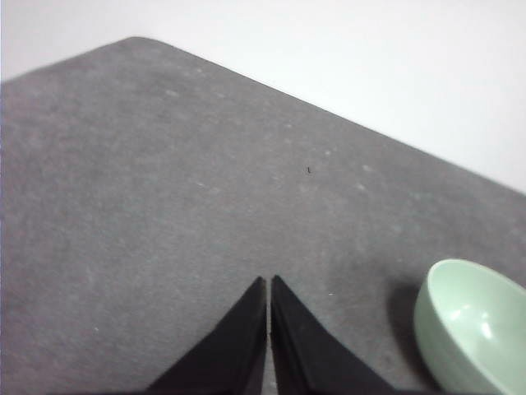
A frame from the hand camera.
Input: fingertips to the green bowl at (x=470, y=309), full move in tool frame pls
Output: right by 17.4 cm, down by 13.3 cm, forward by 16.6 cm
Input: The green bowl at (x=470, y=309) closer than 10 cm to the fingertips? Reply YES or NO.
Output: NO
